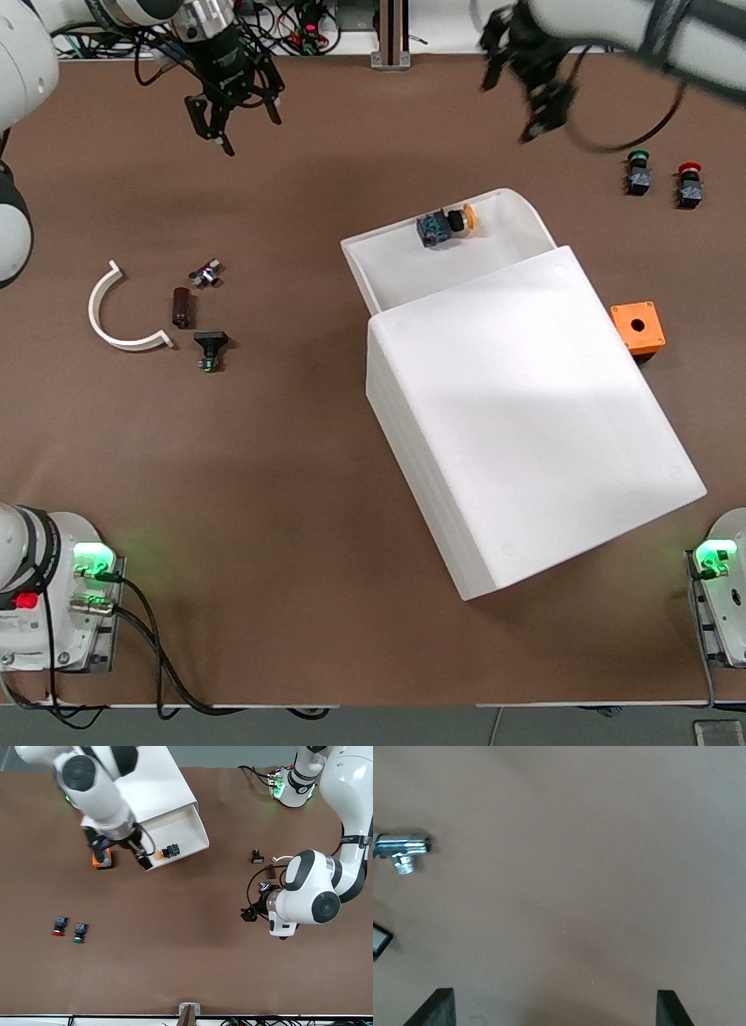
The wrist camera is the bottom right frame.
- The chrome fitting at (399, 848) or pixel (626, 985), which one's closer?
- the chrome fitting at (399, 848)
- At what distance from the camera does pixel (397, 893) appear, in cm?
- 37.4 centimetres
- How far does pixel (440, 975) sit from the chrome fitting at (399, 848), in cm?
- 18.5 centimetres
- Find the distance between pixel (440, 975) and the camera. In cm, please.
- 43.6 centimetres
- What's the depth of pixel (384, 1022) in this frame, in cm?
- 49.5 centimetres
